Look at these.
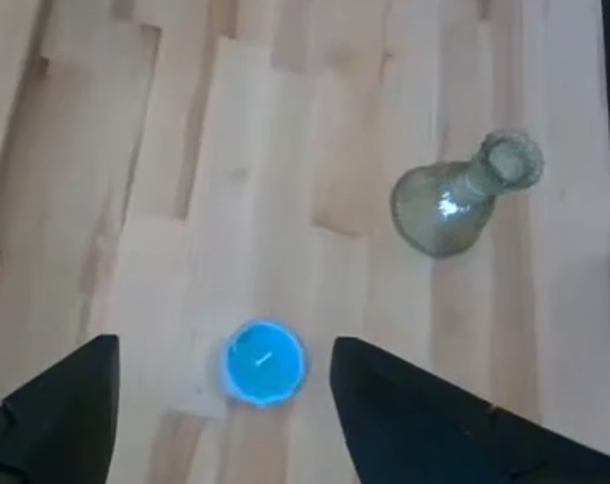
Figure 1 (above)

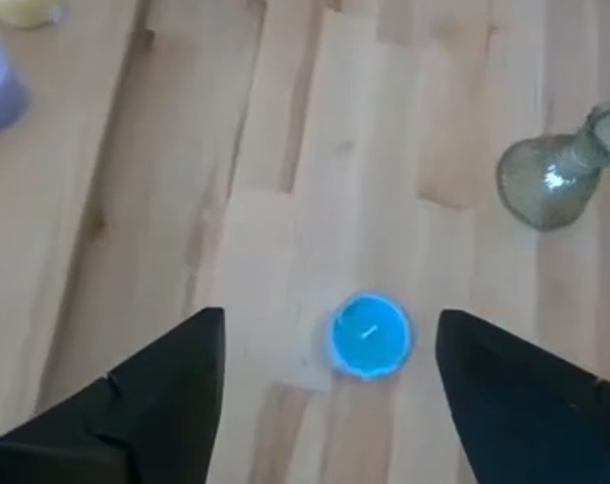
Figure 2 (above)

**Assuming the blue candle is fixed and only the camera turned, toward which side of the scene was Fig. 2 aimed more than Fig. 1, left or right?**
left

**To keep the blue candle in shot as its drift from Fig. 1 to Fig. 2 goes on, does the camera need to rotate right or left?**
right

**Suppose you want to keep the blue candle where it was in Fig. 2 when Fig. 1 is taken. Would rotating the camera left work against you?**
no

